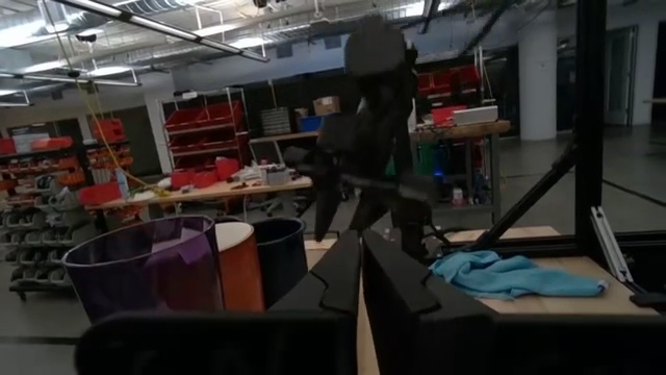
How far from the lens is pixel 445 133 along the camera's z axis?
2.245 meters

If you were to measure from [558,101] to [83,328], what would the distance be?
612.2 centimetres

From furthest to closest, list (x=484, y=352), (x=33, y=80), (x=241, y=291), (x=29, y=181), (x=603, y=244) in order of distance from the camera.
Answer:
(x=33, y=80), (x=29, y=181), (x=603, y=244), (x=241, y=291), (x=484, y=352)

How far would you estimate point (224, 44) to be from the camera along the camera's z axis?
4833 millimetres

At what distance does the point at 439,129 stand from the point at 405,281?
2.341 meters

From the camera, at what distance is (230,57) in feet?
17.037

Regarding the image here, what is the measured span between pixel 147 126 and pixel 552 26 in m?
6.058

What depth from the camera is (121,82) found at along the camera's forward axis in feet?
16.249

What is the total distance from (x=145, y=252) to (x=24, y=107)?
6.241 metres

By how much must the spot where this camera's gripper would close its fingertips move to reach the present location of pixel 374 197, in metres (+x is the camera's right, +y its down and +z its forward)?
(0.031, -0.012, 0.247)

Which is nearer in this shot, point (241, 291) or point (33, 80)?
point (241, 291)

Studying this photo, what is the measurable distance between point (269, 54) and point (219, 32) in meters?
0.804

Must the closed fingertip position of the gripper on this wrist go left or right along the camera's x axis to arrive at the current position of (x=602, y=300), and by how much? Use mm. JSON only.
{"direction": "right", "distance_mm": 437}

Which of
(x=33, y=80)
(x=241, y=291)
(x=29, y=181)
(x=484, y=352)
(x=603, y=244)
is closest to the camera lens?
(x=484, y=352)

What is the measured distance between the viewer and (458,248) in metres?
0.789

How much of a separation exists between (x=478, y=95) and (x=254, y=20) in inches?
119.32

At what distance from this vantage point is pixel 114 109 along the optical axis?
4943mm

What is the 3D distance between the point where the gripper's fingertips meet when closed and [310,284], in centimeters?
4.3

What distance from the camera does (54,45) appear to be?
4.470 m

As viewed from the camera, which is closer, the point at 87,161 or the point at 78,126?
the point at 87,161

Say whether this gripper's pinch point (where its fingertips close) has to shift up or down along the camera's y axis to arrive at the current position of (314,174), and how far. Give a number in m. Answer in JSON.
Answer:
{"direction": "up", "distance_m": 0.037}

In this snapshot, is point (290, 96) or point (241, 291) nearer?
point (241, 291)

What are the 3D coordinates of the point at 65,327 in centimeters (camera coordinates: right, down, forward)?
(-195.6, 99.0, 241.0)

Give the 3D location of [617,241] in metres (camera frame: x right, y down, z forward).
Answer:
(0.599, 0.107, 0.707)

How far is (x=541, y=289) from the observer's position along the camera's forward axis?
0.597m

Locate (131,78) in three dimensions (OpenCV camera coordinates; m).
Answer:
(-3.070, -1.687, 5.031)

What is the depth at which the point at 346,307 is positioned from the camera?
0.199 ft
